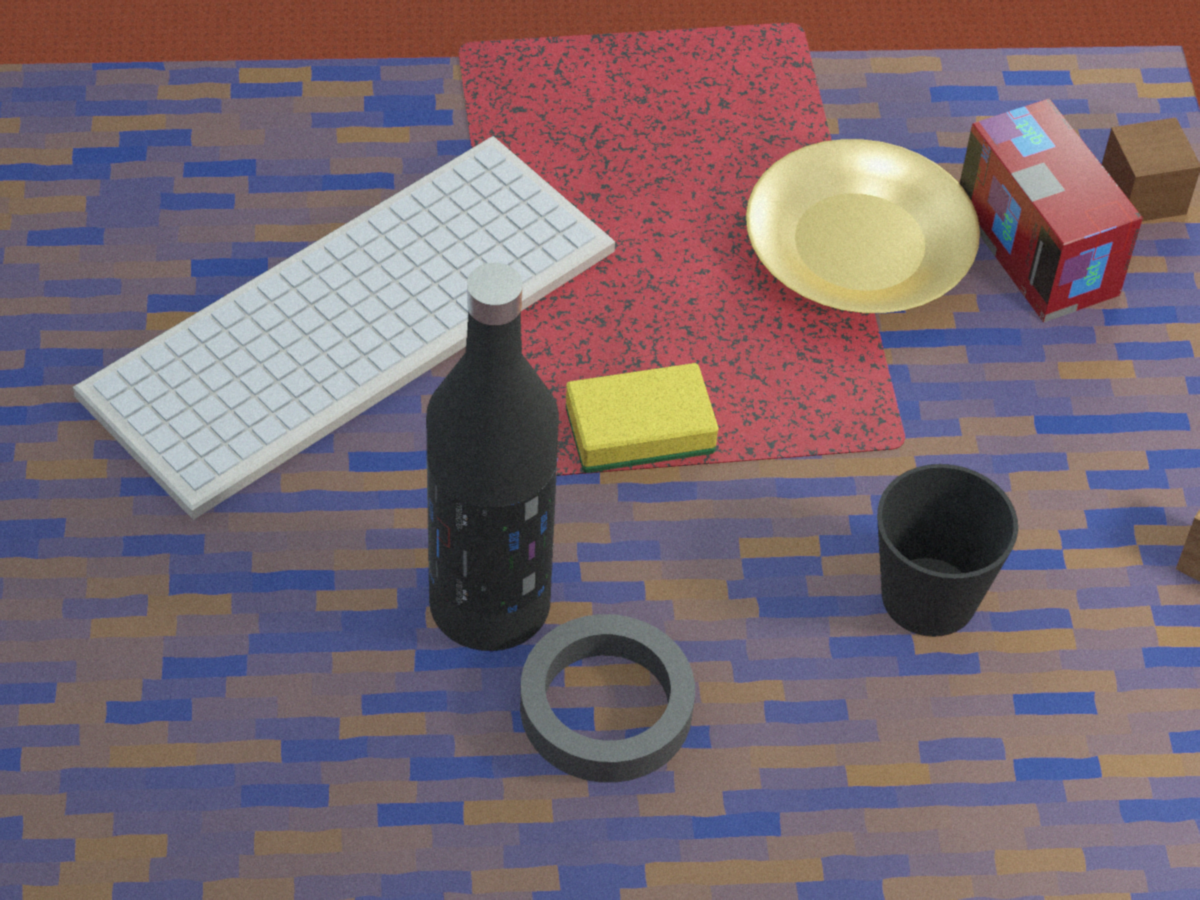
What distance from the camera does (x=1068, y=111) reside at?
197.8cm

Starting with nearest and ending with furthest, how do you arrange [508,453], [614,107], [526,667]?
[508,453], [526,667], [614,107]

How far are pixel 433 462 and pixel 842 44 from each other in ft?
5.45

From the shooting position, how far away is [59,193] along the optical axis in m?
1.89

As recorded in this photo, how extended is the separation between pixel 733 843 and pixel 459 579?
22.5 centimetres

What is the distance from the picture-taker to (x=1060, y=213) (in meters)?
1.80

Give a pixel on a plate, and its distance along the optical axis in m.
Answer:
(863, 225), 1.893 m

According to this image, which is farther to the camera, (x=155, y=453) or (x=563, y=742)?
(x=155, y=453)

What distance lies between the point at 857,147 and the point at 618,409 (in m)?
0.30

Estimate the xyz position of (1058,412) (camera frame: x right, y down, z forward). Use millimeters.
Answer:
(305, -25, 1805)

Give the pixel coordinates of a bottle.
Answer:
[491,478]

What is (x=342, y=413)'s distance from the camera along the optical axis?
5.780ft

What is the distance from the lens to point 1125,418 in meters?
1.80

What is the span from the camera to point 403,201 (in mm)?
1872

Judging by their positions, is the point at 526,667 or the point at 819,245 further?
the point at 819,245

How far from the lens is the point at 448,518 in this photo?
5.170 feet

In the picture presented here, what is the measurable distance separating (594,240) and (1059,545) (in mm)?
383

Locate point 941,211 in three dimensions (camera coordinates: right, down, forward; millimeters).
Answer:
(239, -167, 1893)

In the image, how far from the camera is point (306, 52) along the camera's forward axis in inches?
120.37
